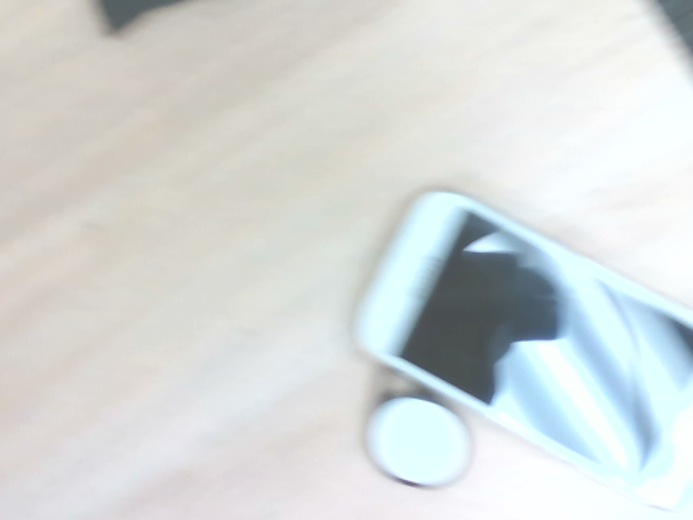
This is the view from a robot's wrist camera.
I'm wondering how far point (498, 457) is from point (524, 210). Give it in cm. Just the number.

9.4

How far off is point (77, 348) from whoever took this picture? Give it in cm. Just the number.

36.0

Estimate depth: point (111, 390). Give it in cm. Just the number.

36.0

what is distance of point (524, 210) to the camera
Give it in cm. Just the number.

35.5

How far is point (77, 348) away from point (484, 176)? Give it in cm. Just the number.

17.0

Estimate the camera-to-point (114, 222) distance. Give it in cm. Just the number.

35.8

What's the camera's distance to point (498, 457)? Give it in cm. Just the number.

35.6

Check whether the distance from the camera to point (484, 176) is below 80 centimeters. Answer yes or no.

yes

